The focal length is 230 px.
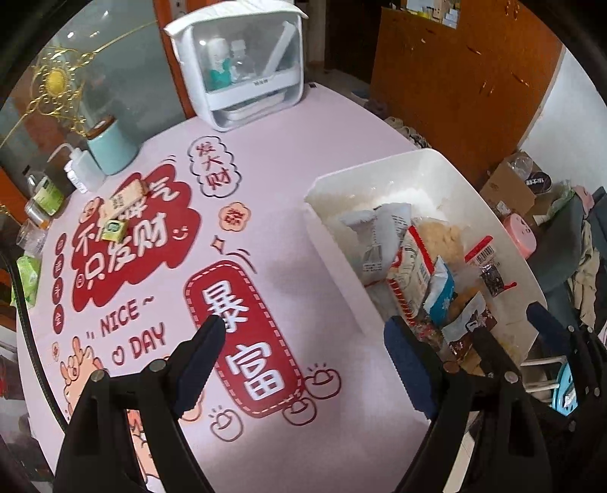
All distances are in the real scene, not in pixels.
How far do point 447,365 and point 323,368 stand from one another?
0.670 ft

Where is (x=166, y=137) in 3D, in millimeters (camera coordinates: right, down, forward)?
(-352, -311, 474)

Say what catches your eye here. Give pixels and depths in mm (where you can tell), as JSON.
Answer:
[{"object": "beige packet", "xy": [123, 197], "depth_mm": 364}, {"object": "small green packet", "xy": [114, 228], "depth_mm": 326}, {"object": "green pack", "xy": [27, 277]}, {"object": "teal cup", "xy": [110, 146]}, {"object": "white lidded box", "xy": [243, 65], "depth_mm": 351}]

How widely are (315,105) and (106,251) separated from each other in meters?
0.58

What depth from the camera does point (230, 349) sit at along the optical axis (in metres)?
0.26

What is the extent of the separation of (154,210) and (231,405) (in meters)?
0.34

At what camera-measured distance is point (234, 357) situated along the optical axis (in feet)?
0.84

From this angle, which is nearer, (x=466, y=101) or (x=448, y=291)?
(x=448, y=291)

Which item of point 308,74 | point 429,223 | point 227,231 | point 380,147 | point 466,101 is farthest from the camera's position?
point 308,74

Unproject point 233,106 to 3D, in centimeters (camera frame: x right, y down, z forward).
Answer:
(-14.5, -31.7, 40.6)

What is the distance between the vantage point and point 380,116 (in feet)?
5.45

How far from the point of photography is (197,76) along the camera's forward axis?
31.1cm

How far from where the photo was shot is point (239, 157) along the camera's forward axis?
0.41 meters

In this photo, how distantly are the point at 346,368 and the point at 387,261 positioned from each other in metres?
0.13

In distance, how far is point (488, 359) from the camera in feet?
0.32

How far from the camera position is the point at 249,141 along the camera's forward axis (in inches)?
17.26

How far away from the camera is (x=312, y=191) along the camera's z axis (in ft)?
0.90

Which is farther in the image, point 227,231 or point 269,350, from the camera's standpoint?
point 227,231
